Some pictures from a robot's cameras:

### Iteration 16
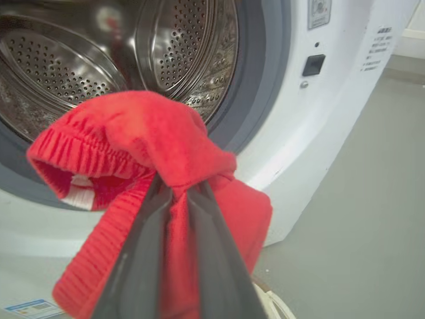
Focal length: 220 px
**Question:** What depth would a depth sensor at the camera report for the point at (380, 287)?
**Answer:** 21.3 inches

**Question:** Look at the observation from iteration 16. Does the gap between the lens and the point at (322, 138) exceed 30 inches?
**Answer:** No

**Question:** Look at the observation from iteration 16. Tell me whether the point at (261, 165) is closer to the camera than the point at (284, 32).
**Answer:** No


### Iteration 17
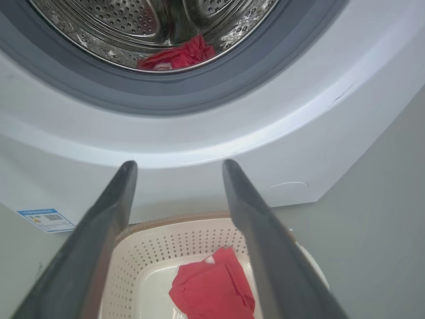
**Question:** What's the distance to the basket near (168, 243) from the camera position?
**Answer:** 15.9 inches

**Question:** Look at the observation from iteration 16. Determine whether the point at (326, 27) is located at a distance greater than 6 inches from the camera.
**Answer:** Yes

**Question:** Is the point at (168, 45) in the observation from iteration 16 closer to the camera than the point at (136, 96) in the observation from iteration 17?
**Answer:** No


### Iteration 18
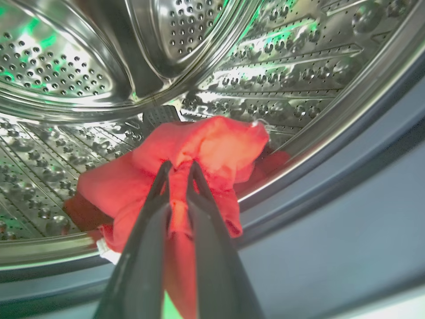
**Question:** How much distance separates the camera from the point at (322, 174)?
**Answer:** 6.3 inches

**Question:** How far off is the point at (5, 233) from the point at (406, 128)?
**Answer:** 10.6 inches

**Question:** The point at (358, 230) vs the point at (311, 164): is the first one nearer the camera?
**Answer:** Yes

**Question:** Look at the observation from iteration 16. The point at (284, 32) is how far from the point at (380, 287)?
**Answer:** 24.4 inches

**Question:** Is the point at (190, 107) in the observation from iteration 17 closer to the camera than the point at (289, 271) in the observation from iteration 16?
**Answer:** Yes

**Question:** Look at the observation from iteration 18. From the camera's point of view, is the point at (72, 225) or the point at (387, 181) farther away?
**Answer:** The point at (72, 225)

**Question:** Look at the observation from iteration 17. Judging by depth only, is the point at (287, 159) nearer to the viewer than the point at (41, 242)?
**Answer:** Yes

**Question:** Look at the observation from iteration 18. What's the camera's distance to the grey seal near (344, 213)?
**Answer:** 5.8 inches

